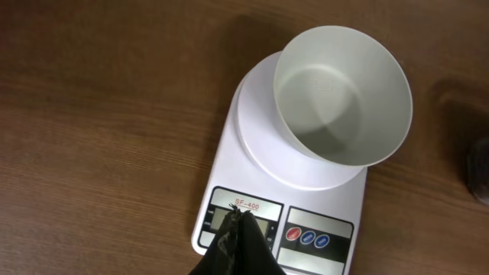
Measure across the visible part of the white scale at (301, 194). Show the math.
Physical span: about 15.1 cm
Opposite edges: (219, 148), (365, 182)
Span in pixels = sqrt((365 - 219)^2 + (182 - 148)^2) = 150 px
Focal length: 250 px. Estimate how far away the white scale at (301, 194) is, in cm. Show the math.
Distance from the camera = focal length * physical span / span in pixels = 250 * 15.1 / 150 = 25.2 cm
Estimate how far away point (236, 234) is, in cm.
7.3
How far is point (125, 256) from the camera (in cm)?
22.3
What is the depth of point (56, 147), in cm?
23.3
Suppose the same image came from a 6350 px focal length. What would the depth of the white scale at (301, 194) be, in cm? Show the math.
Distance from the camera = focal length * physical span / span in pixels = 6350 * 15.1 / 150 = 639.2 cm
